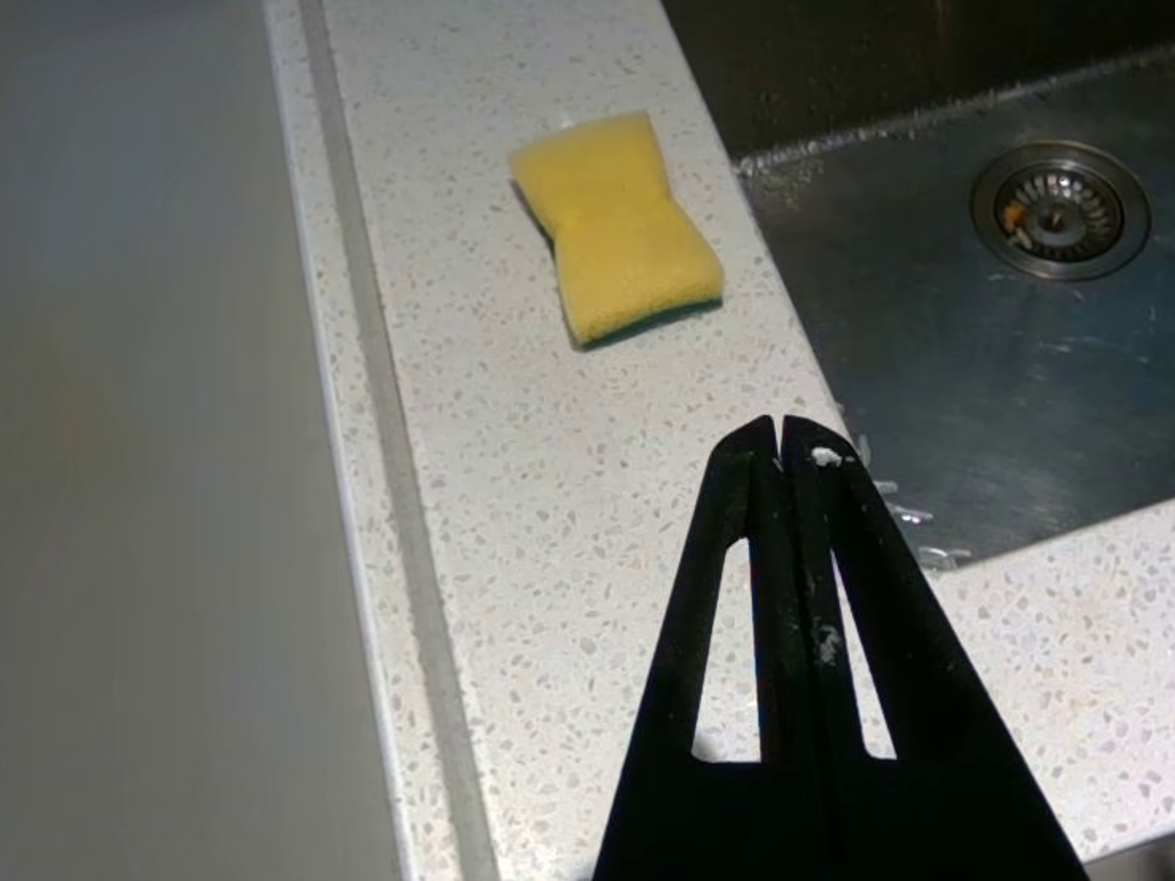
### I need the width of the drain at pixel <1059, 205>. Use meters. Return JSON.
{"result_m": 0.116}

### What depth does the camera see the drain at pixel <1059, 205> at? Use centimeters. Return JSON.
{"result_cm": 69.9}

